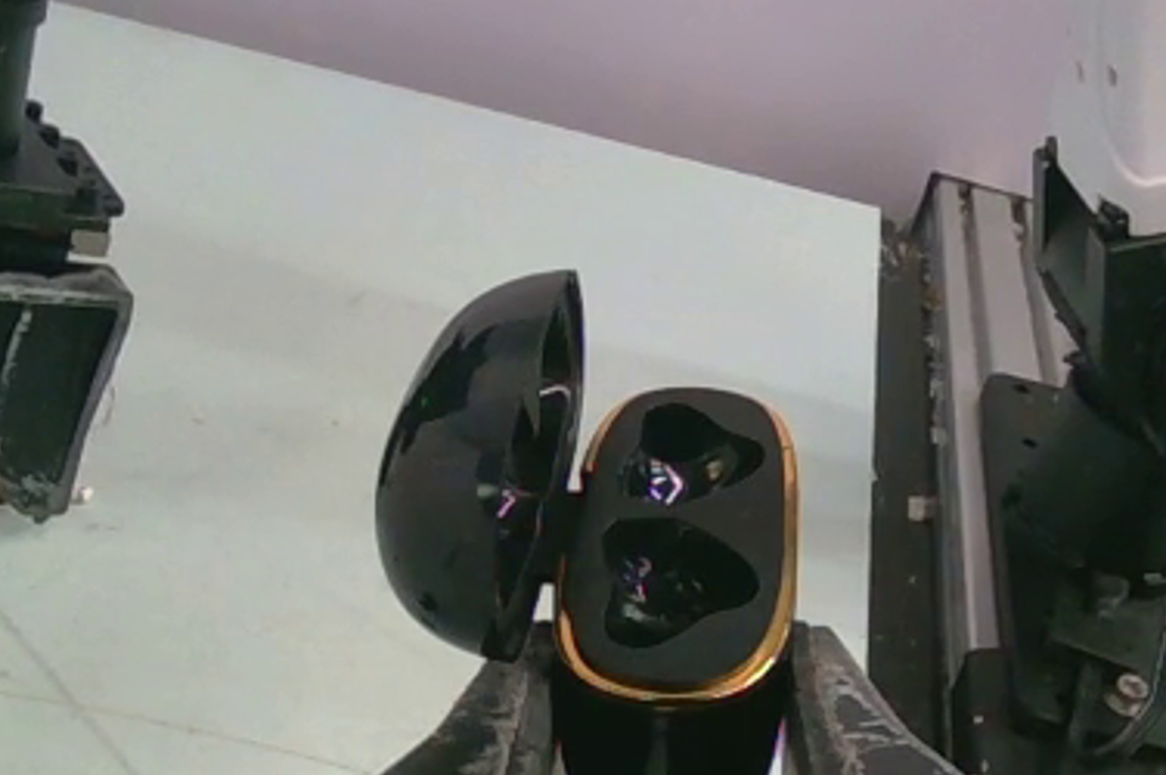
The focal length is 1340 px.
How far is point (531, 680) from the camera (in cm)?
12.3
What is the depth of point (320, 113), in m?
0.640
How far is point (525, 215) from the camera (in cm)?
60.2
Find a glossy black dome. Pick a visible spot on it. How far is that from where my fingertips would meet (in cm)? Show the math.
Where the fingertips would meet: at (685, 648), depth ≈ 14.9 cm
Glossy black dome: at (482, 441), depth ≈ 12.0 cm
Ahead = object depth - fingertip depth = 12.0 - 14.9 = -2.9 cm
Right of the fingertips ≈ -1.8 cm
Down from the fingertips ≈ -2.2 cm
Distance = √(ahead² + right² + down²) = √((-2.9)² + (-1.8)² + (-2.2)²) = 4.1 cm
